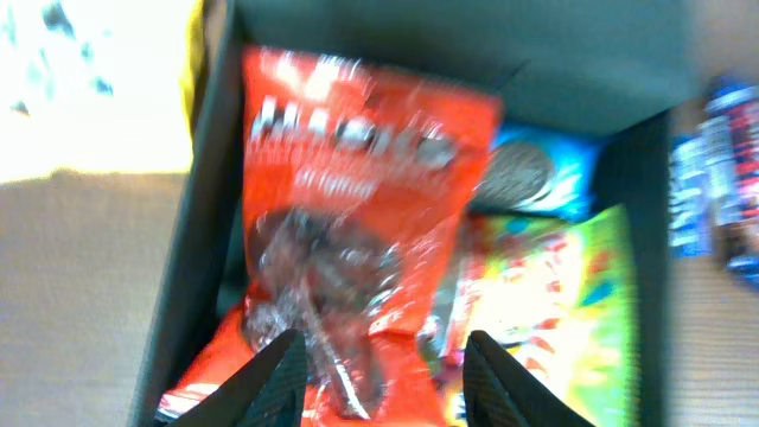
The horizontal offset in the image from the tool tip to the blue cookie packet at (534, 178) is 77mm right.
The horizontal offset in the image from the tool tip to the red snack packet at (344, 202) is 14mm left.
The forward distance from the fingertips along the gripper's axis to the blue cookie packet at (534, 178) is 111mm.
